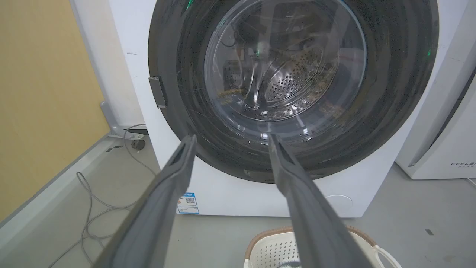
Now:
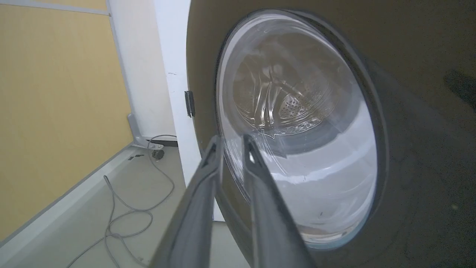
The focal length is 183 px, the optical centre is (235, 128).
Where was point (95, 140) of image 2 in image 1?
[63, 134]
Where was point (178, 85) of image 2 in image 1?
[141, 69]
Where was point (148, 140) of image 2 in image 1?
[126, 130]
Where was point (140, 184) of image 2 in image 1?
[119, 178]
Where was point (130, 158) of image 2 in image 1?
[108, 149]
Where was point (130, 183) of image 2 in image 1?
[108, 178]
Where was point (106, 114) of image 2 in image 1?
[74, 104]
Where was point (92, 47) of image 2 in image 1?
[48, 27]
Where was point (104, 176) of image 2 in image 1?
[77, 173]
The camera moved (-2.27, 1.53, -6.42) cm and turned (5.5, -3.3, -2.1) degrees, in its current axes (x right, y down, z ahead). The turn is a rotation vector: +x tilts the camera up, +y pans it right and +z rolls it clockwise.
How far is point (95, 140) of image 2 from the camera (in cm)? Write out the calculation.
Match in image 1: (63, 134)
Lens distortion: too large to triangulate
Depth by eye: about 85.6 cm
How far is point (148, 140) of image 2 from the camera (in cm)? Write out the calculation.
Match in image 1: (126, 130)
Lens distortion: small
Without the rotation = (126, 130) rotated by (-5.5, 3.3, 2.1) degrees = (139, 144)
Disparity in x = 139 - 148 = -9 px, too small to triangulate
Depth by eye: about 114.2 cm
